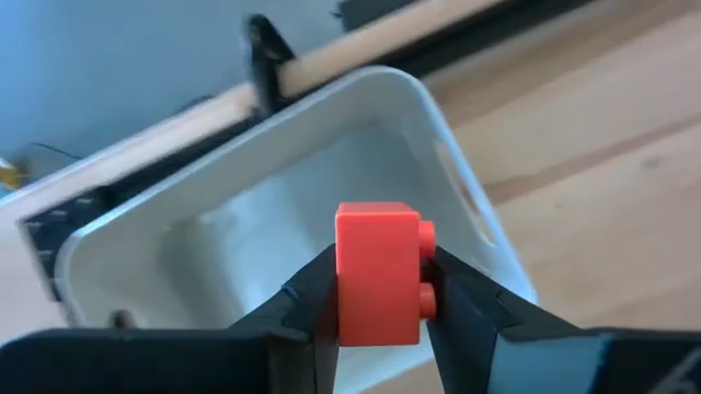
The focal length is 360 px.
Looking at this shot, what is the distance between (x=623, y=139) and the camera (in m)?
0.22

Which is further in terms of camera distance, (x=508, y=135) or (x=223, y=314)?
(x=223, y=314)

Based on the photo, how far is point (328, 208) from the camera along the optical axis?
0.779ft

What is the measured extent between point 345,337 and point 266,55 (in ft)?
0.58

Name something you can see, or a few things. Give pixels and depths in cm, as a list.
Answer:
- orange-red block (377, 273): 8.1 cm
- white tray (274, 219): 24.1 cm

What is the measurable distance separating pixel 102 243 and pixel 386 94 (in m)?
0.17

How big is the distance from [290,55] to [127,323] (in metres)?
0.19

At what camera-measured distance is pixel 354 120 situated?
219 millimetres

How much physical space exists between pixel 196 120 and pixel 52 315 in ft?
0.60

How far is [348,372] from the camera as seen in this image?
24.1 centimetres

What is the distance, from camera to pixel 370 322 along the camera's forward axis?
0.265 feet

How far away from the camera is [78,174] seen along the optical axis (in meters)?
0.25

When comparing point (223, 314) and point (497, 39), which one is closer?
point (497, 39)

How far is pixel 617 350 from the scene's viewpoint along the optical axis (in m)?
0.04

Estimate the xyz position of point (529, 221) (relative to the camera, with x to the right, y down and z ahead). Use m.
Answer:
(0.114, 0.014, 0.228)

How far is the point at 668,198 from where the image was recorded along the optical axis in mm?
220

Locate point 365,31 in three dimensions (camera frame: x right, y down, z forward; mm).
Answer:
(8, -109, 228)

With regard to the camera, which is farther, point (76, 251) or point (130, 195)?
point (130, 195)
